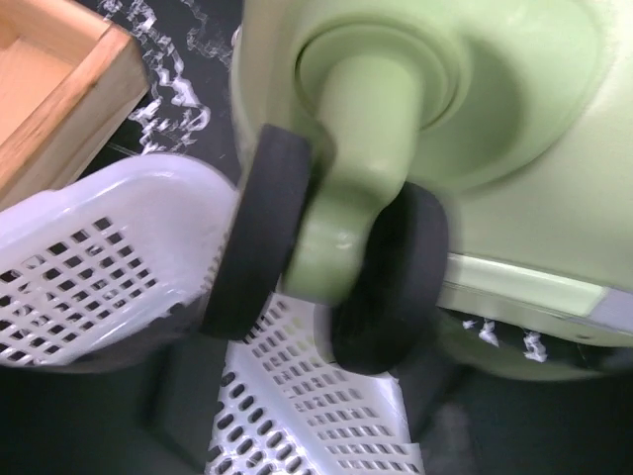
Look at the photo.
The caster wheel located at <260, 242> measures 0.5 in across.
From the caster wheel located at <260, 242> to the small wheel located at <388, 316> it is 1.3 in.
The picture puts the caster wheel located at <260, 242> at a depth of 3.0 in.
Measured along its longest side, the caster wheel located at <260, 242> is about 1.9 in.
